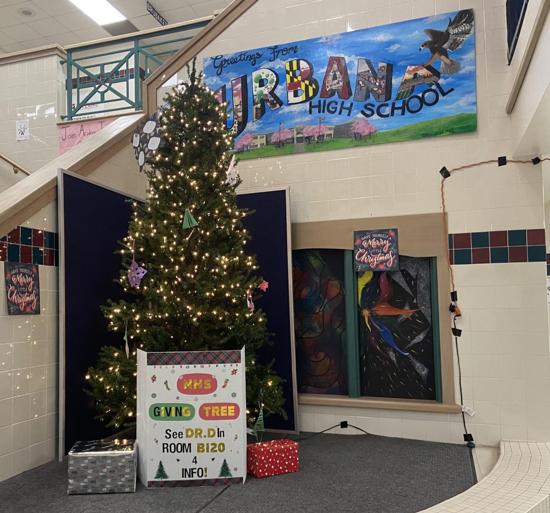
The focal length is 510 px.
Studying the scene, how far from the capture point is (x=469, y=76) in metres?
4.07

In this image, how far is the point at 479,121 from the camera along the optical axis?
13.3 ft

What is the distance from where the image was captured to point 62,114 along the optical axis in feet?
21.9

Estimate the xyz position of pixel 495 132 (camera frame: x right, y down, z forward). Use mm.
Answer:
(1736, -977, 4011)

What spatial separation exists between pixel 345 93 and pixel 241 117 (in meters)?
0.99

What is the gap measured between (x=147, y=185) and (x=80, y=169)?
0.95 m

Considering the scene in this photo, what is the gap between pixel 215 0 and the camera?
26.6 ft

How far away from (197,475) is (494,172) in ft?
10.1

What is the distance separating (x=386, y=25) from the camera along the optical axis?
14.1ft

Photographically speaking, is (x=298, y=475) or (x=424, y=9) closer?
(x=298, y=475)

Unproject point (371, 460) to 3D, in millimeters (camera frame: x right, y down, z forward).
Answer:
(672, 1420, 3545)

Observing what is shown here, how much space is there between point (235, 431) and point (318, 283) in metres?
1.72

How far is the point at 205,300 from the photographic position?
3.48 metres

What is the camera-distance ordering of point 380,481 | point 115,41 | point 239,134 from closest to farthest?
point 380,481 → point 239,134 → point 115,41

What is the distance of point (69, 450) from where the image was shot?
11.5 feet

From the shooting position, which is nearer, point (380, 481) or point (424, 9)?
point (380, 481)

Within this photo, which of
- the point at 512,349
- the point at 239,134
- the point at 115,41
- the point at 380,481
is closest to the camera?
the point at 380,481

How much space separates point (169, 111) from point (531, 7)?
240 centimetres

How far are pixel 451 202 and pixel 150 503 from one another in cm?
304

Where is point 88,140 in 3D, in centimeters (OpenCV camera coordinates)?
(-159, -99, 436)

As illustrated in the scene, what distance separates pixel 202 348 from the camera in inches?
137

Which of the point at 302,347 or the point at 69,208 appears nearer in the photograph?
the point at 69,208

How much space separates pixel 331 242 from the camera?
436 cm
